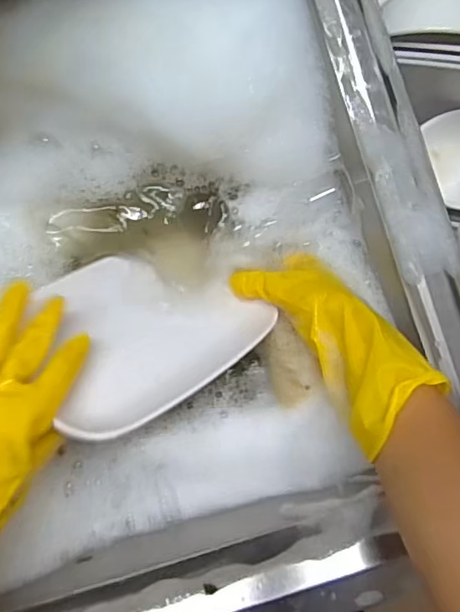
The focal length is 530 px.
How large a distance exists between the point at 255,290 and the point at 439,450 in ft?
0.61

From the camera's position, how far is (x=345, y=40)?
397 mm

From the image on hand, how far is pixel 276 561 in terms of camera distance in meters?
0.42

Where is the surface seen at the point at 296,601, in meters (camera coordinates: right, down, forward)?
(0.044, 0.205, 0.424)

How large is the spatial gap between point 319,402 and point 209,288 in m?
0.14

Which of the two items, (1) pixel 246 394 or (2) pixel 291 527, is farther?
(1) pixel 246 394

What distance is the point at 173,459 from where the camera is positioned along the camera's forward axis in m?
0.47

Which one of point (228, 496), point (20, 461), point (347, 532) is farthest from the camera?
point (228, 496)

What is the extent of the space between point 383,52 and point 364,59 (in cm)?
1.6

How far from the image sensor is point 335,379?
0.43 meters

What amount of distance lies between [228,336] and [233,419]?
0.232 feet

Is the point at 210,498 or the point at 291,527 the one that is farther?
the point at 210,498

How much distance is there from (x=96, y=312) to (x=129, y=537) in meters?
0.18

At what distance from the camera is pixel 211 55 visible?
1.297 ft

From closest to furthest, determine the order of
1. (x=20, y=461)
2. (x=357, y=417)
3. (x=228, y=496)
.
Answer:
(x=20, y=461) → (x=357, y=417) → (x=228, y=496)

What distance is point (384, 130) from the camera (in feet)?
1.34

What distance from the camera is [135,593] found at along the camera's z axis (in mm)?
409

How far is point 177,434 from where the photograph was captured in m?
0.47

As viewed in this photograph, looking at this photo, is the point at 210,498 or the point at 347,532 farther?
the point at 210,498

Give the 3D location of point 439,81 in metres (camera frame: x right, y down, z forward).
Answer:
(0.203, -0.219, 0.513)

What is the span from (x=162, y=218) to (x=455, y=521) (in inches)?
11.99

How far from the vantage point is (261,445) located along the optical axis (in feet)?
1.56

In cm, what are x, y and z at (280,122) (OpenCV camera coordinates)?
(4.2, -15.2, 42.7)
